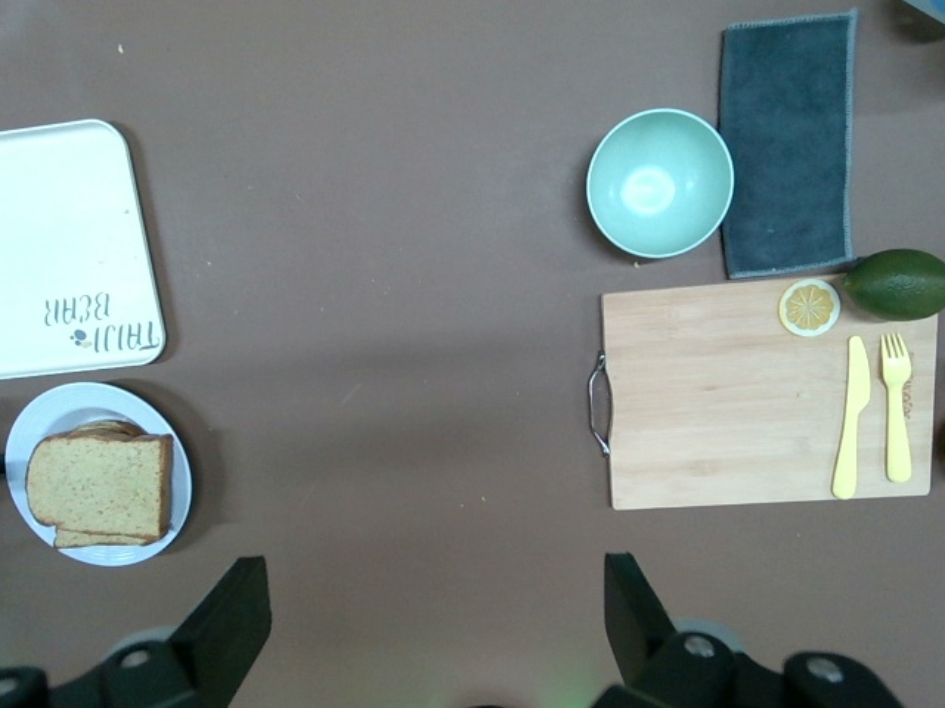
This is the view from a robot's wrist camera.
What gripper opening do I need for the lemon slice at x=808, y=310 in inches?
2.3 inches.
